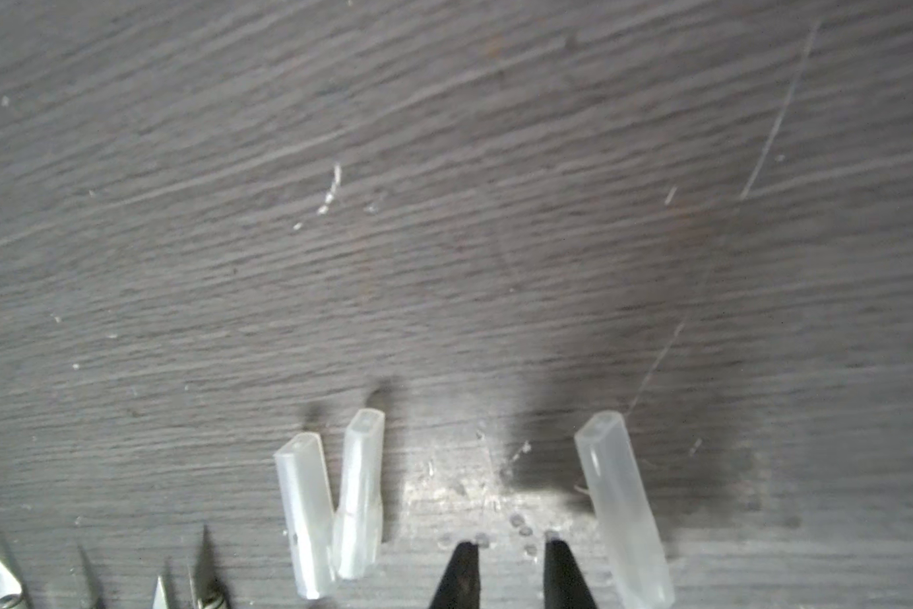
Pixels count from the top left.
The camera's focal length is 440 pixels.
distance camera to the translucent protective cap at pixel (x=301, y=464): 123mm.
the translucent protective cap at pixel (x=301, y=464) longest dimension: 47mm.
